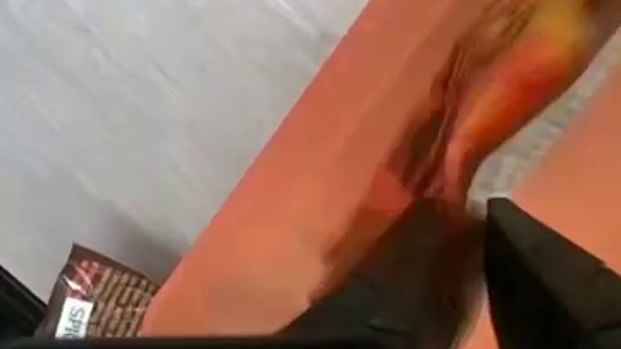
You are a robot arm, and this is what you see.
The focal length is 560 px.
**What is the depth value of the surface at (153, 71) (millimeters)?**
213 millimeters

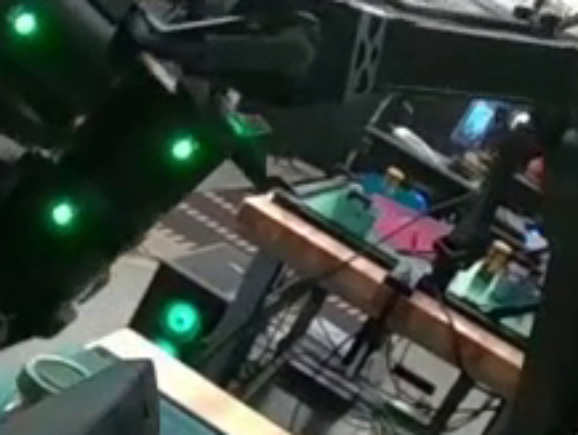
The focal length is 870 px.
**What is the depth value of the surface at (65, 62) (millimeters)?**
357 millimeters

